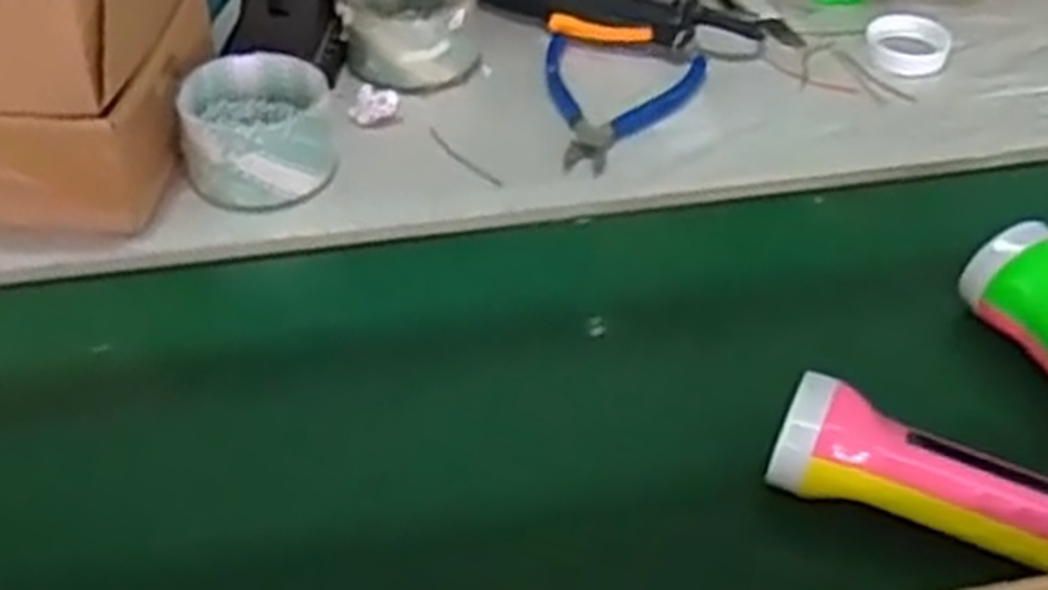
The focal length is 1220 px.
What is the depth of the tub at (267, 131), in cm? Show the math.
Edge pixels: (180, 131), (334, 132)
True span across the line of sight ≈ 8.7 cm
Span in pixels = √((334 − 180)² + (132 − 131)²) = 154 px
Distance = focal length × true span / span in pixels = 1220 × 8.7 / 154 = 68.9 cm
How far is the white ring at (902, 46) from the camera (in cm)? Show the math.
Edge pixels: (865, 44), (952, 44)
True span across the line of sight ≈ 5.7 cm
Span in pixels = 952 − 865 = 87 px
Distance = focal length × true span / span in pixels = 1220 × 5.7 / 87 = 79.9 cm
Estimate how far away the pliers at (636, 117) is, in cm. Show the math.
Edge pixels: (543, 73), (707, 73)
True span across the line of sight ≈ 10.1 cm
Span in pixels = 707 − 543 = 164 px
Distance = focal length × true span / span in pixels = 1220 × 10.1 / 164 = 75.1 cm
